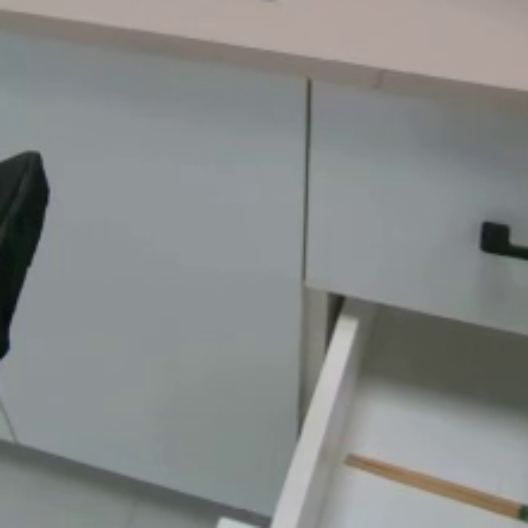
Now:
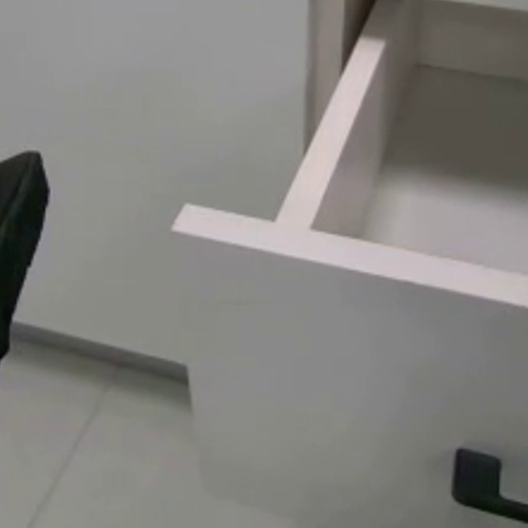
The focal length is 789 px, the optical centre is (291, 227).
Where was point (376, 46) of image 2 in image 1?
[352, 323]
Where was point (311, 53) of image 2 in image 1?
[304, 325]
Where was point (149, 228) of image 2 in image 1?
[177, 412]
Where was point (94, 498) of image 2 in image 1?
out of view
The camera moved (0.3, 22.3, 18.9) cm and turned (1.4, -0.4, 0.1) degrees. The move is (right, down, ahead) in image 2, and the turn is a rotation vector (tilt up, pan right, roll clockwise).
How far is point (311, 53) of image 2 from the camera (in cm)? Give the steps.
In image 1: (304, 325)
Lens distortion: small
With the camera's turn undone = (304, 325) rotated by (-1.4, 0.4, -0.1) degrees = (310, 345)
Disparity in y = 345 - 53 = 292 px
Pixels from centre = 345 - 227 = 118 px
Depth = (focal length * move down - pixels from centre * move ahead) / disparity = (789 * 22.3 - 118 * 18.9) / 292 = (17594.7 - 2230.2) / 292 = 15364.5 / 292 = 52.6 cm
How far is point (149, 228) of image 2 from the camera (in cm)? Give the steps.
In image 1: (177, 412)
Lens distortion: small
With the camera's turn undone = (177, 412) rotated by (-1.4, 0.4, -0.1) degrees = (182, 432)
Disparity in y = 432 - 228 = 204 px
Pixels from centre = 432 - 227 = 205 px
Depth = (focal length * move down - pixels from centre * move ahead) / disparity = (789 * 22.3 - 205 * 18.9) / 204 = (17594.7 - 3874.5) / 204 = 13720.2 / 204 = 67.3 cm
